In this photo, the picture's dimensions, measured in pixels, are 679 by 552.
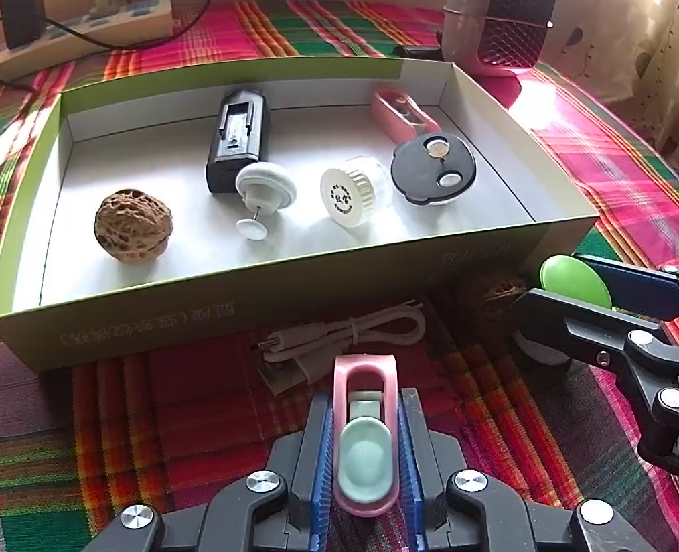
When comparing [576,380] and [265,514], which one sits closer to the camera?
[265,514]

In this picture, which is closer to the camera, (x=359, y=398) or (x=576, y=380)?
(x=359, y=398)

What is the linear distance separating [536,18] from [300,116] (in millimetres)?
246

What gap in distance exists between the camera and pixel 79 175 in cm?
17.8

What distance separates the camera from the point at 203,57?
0.924 feet

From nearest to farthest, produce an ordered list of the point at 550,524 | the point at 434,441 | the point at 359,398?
the point at 550,524 → the point at 434,441 → the point at 359,398

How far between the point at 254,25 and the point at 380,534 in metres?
0.415

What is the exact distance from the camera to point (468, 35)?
0.285 metres

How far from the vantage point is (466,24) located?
0.279 metres

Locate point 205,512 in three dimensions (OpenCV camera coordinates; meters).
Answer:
(-0.027, 0.046, 0.069)

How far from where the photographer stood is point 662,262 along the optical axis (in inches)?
8.11

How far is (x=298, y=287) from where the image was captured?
12.7cm

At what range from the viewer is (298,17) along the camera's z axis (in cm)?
37.8

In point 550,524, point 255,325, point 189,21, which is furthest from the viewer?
point 189,21

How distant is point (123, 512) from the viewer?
6.4 centimetres

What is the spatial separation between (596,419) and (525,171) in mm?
133

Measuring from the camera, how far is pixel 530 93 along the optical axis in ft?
1.095

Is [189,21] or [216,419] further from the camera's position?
[189,21]

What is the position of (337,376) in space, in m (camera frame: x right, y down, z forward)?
(-0.001, 0.028, 0.113)

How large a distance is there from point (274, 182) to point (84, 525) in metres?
0.140

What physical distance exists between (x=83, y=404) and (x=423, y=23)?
0.505m

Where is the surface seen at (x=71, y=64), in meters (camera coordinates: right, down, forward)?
(-0.241, -0.190, 0.276)

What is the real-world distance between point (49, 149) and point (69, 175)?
2.3 cm
